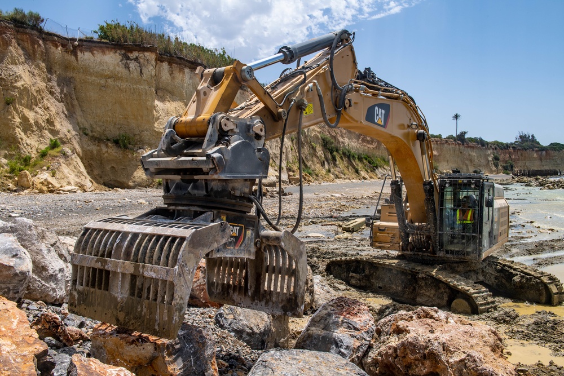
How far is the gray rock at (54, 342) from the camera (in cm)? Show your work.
Endpoints: (44, 338), (62, 347)
Actual size: about 17.3 cm
Size in the image = sqrt((62 - 44)^2 + (347 - 338)^2) = 20 px
Focal length: about 470 px
Distance = focal length * actual size / size in the image = 470 * 17.3 / 20 = 406.6 cm
